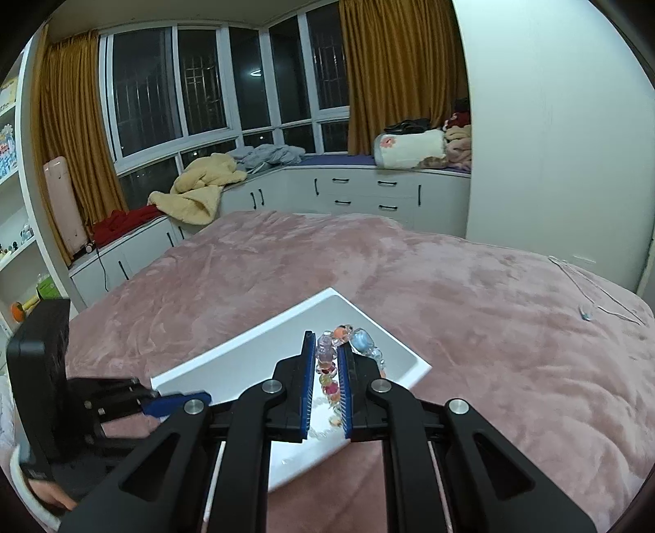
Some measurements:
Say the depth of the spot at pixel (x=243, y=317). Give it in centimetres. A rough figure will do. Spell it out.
Forty-four centimetres
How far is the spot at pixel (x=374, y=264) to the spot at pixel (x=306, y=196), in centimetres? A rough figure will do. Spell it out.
One hundred fifty-two centimetres
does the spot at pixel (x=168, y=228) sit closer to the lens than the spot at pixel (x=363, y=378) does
No
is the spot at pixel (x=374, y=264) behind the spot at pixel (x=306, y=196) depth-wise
No
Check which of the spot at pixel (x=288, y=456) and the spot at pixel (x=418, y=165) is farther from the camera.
The spot at pixel (x=418, y=165)
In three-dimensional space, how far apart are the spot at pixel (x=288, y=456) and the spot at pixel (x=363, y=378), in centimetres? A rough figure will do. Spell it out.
Twenty-seven centimetres
